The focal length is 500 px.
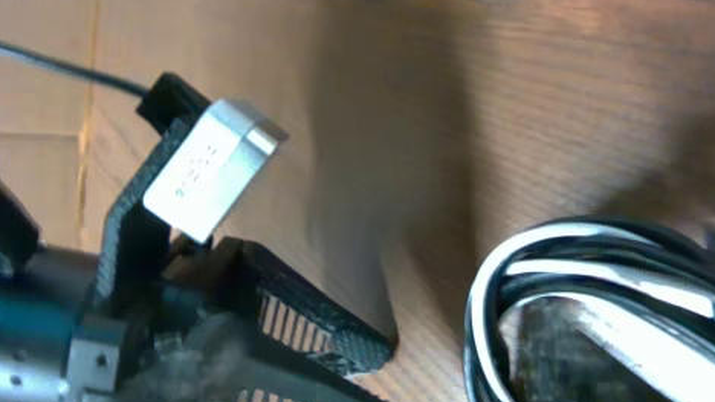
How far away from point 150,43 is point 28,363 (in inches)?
16.38

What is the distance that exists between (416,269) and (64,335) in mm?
130

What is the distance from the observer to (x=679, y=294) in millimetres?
102

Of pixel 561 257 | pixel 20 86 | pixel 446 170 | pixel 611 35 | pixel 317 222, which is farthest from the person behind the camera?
pixel 20 86

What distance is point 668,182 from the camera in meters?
0.13

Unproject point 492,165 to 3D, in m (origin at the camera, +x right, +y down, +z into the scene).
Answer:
(0.050, -0.013, 0.180)

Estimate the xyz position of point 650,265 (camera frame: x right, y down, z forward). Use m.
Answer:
(0.063, 0.014, 0.105)

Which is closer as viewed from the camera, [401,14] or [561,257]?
[561,257]

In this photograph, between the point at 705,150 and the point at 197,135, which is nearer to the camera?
the point at 705,150

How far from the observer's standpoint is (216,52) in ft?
1.23

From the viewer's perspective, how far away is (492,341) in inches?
5.31

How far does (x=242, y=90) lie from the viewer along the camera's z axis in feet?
1.12

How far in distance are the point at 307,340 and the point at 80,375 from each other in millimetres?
107

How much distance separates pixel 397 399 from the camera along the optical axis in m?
0.22

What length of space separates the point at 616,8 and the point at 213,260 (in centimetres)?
16.8

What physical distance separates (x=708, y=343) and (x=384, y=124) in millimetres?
155

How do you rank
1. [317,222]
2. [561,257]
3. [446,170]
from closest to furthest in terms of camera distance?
[561,257]
[446,170]
[317,222]

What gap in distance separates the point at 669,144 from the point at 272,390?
0.14 meters

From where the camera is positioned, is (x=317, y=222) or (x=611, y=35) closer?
(x=611, y=35)

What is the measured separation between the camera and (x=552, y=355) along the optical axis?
7.8 centimetres

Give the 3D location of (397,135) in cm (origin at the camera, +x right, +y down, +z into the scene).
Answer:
(1.8, -2.9, 21.9)

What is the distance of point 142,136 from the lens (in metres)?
0.53

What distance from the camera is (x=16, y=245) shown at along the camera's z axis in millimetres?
175
